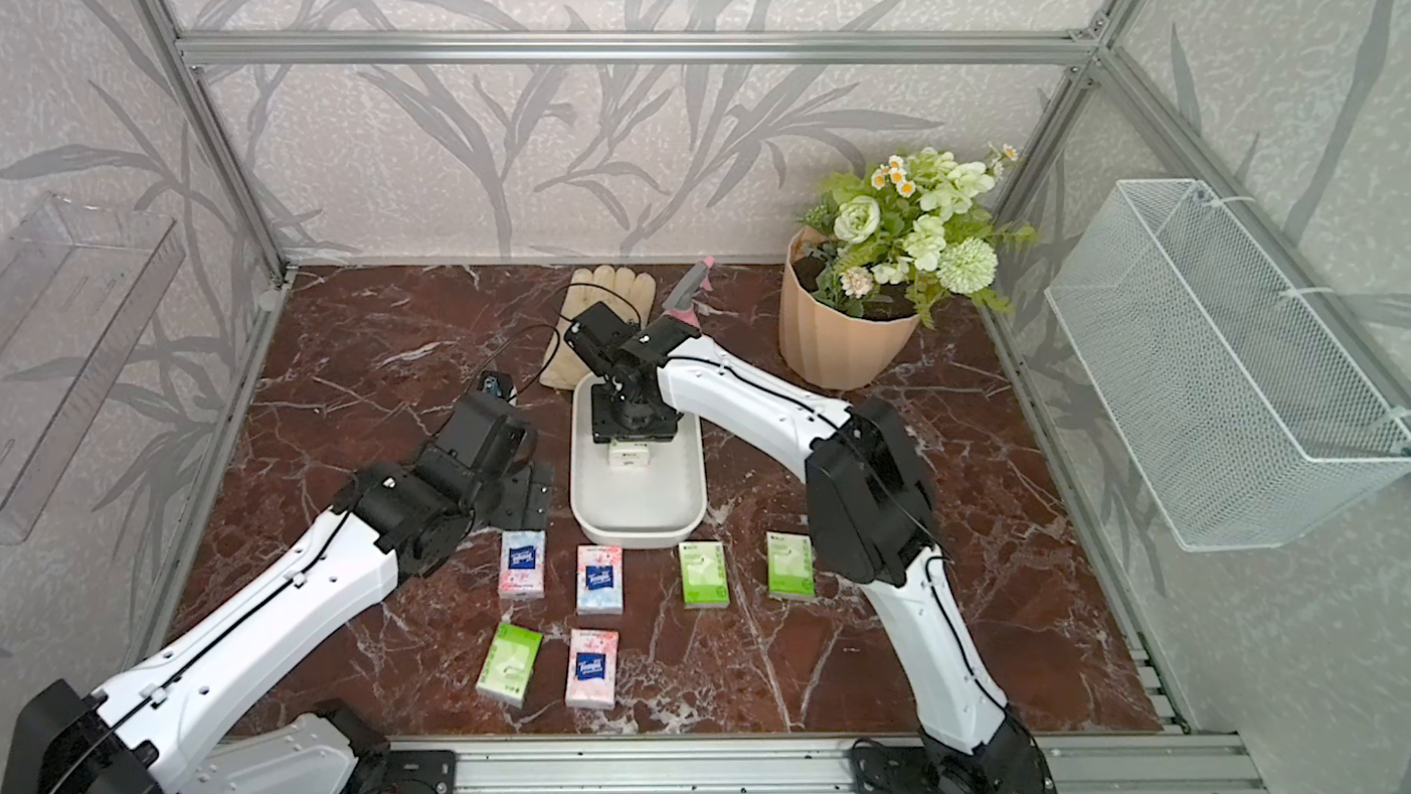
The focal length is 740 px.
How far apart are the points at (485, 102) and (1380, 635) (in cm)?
109.7
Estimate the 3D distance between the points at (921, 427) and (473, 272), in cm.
72.2
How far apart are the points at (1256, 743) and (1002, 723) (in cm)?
35.0
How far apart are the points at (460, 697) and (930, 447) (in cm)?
68.2
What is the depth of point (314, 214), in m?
1.194
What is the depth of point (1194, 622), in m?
0.840
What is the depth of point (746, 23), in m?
0.965
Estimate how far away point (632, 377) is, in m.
0.715
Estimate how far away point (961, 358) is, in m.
1.111
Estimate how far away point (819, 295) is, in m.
0.954
